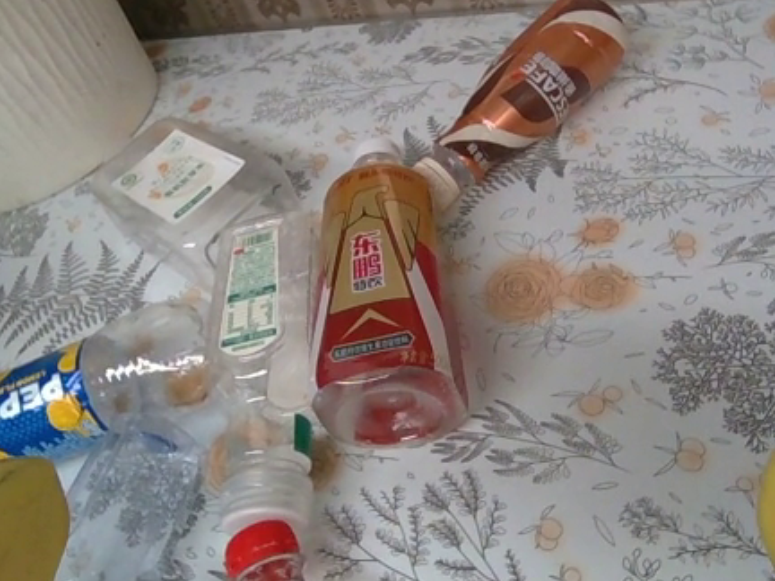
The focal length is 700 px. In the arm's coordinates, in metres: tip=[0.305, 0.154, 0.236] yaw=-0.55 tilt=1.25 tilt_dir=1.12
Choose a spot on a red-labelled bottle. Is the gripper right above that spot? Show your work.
Red-labelled bottle: at (388, 361)
Where the gripper would land: below the image
Offset right in the image ≈ -0.053 m
Offset up in the image ≈ 0.128 m
Image right, in the arm's axes = (cos(yaw), sin(yaw)) = (cos(-0.55), sin(-0.55)) = (0.853, -0.523)
Image up, in the arm's axes = (-sin(yaw), cos(yaw)) = (0.523, 0.853)
Move = offset right * image right + offset up * image up = -0.053 * (0.853, -0.523) + 0.128 * (0.523, 0.853) = (0.022, 0.137) m
Target = tip + move = (0.305, 0.154) + (0.022, 0.137) = (0.327, 0.291) m
Distance to move = sqrt(0.022^2 + 0.137^2) = 0.139 m
Lined up (within 0.02 m)? 0.139 >= 0.02, so no
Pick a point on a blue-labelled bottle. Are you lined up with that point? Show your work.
Blue-labelled bottle: at (144, 363)
Where the gripper would land: below the image
Offset right in the image ≈ -0.186 m
Offset up in the image ≈ 0.162 m
Image right, in the arm's axes = (cos(yaw), sin(yaw)) = (cos(-0.55), sin(-0.55)) = (0.853, -0.523)
Image up, in the arm's axes = (-sin(yaw), cos(yaw)) = (0.523, 0.853)
Move = offset right * image right + offset up * image up = -0.186 * (0.853, -0.523) + 0.162 * (0.523, 0.853) = (-0.074, 0.235) m
Target = tip + move = (0.305, 0.154) + (-0.074, 0.235) = (0.231, 0.389) m
Distance to move = sqrt((-0.074)^2 + 0.235^2) = 0.246 m
Lined up (within 0.02 m)? 0.246 >= 0.02, so no
